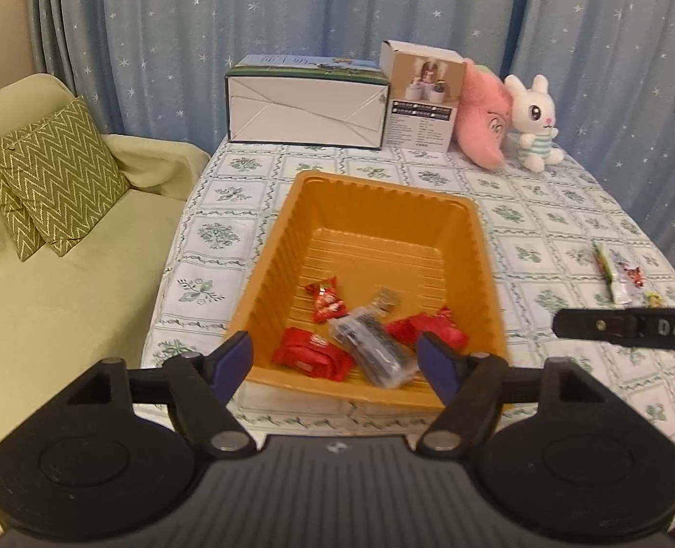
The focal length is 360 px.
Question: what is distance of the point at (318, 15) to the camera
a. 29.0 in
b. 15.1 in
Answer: a

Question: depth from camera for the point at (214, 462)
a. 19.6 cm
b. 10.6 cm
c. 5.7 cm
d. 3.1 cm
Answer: c

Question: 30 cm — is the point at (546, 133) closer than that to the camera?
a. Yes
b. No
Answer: b

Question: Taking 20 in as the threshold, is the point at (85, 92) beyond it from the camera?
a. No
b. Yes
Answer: b

